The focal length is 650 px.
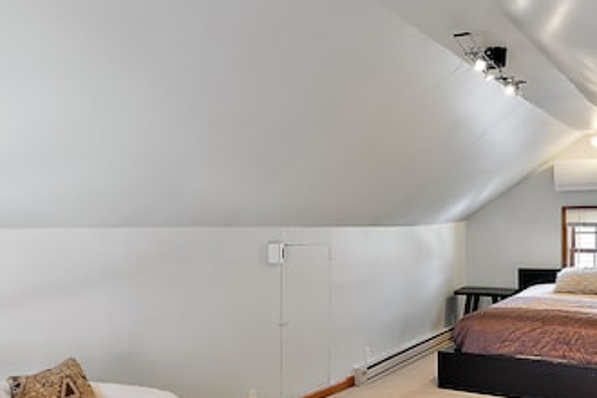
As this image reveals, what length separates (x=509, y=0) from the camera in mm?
2406

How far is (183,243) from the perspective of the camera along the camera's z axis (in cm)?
375

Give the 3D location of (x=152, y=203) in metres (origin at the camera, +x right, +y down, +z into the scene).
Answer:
(-0.73, 0.03, 3.31)

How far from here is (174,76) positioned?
256 centimetres

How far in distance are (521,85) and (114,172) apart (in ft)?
9.31

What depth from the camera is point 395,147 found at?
4.34m

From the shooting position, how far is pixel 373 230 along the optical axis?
5.73 meters

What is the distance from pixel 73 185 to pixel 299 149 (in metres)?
1.25

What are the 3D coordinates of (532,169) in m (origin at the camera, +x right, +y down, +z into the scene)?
(2.63, -0.33, 7.22)

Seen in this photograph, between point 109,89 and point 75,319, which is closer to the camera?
point 109,89

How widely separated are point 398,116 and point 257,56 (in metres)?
1.47

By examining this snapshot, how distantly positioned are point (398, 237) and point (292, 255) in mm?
1878

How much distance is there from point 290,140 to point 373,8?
0.88 m

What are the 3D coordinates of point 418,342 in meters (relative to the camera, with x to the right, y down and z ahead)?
(1.22, 1.46, 6.48)

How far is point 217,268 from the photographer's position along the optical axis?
3980 millimetres

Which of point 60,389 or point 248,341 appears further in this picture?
point 248,341

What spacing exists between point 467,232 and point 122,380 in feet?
17.4

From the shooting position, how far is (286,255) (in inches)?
179

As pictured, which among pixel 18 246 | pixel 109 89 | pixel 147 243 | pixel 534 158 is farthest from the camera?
pixel 534 158

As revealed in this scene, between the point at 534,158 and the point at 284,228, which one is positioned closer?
the point at 284,228

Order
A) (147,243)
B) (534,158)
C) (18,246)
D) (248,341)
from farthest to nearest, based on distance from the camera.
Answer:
(534,158)
(248,341)
(147,243)
(18,246)

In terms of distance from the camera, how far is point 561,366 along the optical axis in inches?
184

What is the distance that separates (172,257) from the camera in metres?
3.69
